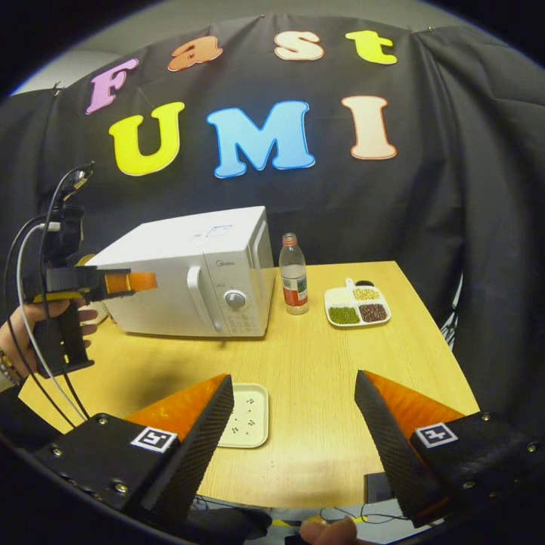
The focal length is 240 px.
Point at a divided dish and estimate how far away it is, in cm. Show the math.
Location: (358, 305)
Edges: (323, 306), (386, 299)
Size in the image = √((386 − 323)² + (306 − 299)²) = 63 px
Actual size ≈ 16.3 cm
Depth = focal length × actual size / size in the image = 240 × 16.3 / 63 = 62.1 cm
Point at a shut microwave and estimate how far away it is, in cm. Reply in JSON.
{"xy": [191, 272], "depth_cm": 42.2}
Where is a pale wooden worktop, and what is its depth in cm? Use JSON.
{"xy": [328, 378], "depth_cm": 41.8}
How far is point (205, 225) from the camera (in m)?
0.55
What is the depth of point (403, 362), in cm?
41.8
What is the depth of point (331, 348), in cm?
48.7
